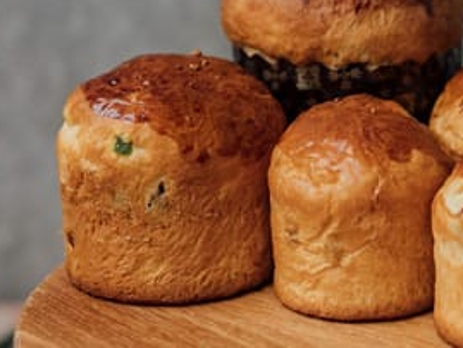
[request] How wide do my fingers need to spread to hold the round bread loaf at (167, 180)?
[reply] About 89 mm
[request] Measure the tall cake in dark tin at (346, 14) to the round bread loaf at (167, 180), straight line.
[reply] About 104 mm
